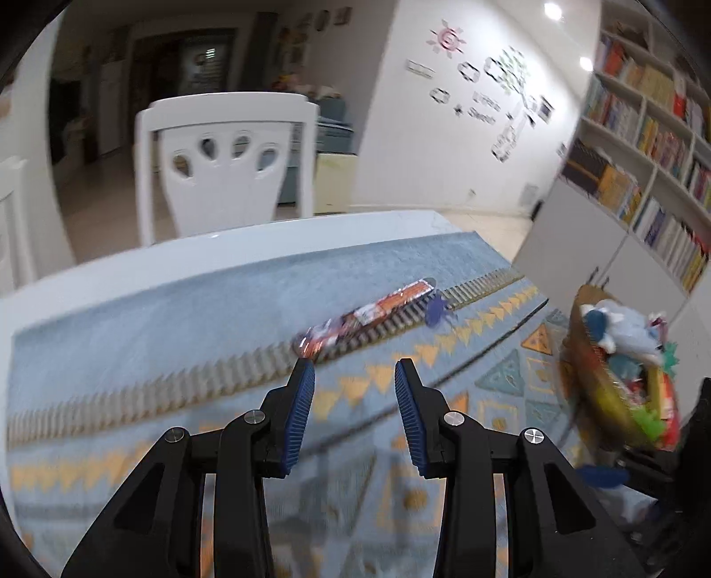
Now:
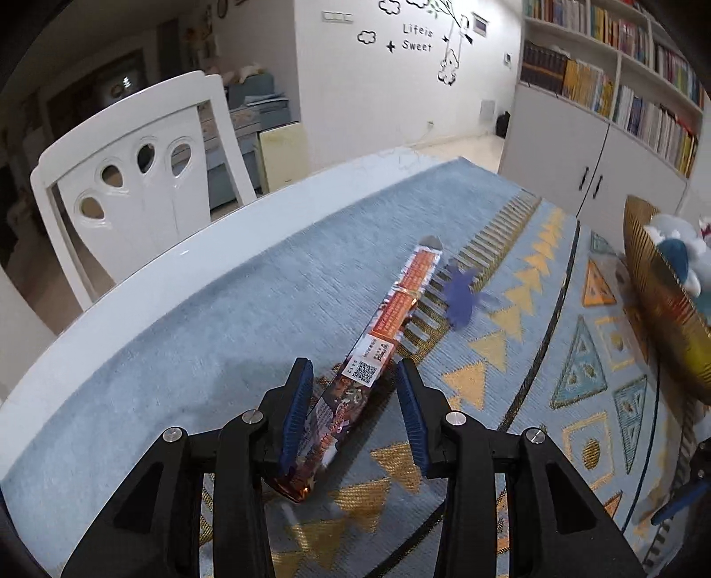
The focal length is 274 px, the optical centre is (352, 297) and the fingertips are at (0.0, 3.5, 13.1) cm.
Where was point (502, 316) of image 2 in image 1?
[459, 329]
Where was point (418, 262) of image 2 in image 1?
[417, 286]
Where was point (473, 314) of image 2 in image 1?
[440, 321]
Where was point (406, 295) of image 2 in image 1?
[401, 297]
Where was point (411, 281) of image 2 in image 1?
[408, 292]
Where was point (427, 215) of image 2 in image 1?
[433, 262]
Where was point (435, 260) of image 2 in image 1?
[428, 290]
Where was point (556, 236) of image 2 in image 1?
[521, 302]
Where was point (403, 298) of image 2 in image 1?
[399, 298]
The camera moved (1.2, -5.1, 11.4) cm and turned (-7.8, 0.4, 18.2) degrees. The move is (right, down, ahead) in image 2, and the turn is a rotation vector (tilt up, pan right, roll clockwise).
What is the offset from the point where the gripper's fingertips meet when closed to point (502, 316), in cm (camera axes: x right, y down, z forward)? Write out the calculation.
Same point in image 1: (459, 329)
Lens distortion: noticeable, but triangulation still works here
Without the rotation = (459, 329) rotated by (7.8, -0.4, -18.2) degrees = (456, 258)
Disparity in y = 258 - 316 = -58 px
Pixels from centre = 258 - 297 = -39 px
Depth = (focal length * move down - pixels from centre * move ahead) / disparity = (274 * (-5.1) - (-39) * 11.4) / (-58) = (-1397.4 - (-444.6)) / (-58) = -952.8 / (-58) = 16.4 cm
Right of the camera ≈ 10.0 cm
Down from the camera ≈ 1.3 cm
Offset = (right, down, depth) - fingertips = (10.0, 1.3, 16.4) - (0.0, 3.5, 13.1) = (10.0, -2.2, 3.3) cm
Between the fingers? no
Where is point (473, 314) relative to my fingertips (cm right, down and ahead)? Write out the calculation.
Same point in image 1: (440, 321)
Lens distortion: small
Without the rotation = (440, 321) rotated by (7.8, -0.4, -18.2) degrees = (435, 256)
Disparity in y = 256 - 314 = -58 px
Pixels from centre = 256 - 297 = -41 px
Depth = (focal length * move down - pixels from centre * move ahead) / disparity = (274 * (-5.1) - (-41) * 11.4) / (-58) = (-1397.4 - (-467.4)) / (-58) = -930 / (-58) = 16.0 cm
Right of the camera ≈ 7.6 cm
Down from the camera ≈ 1.1 cm
Offset = (right, down, depth) - fingertips = (7.6, 1.1, 16.0) - (0.0, 3.5, 13.1) = (7.6, -2.4, 2.9) cm
Between the fingers? no
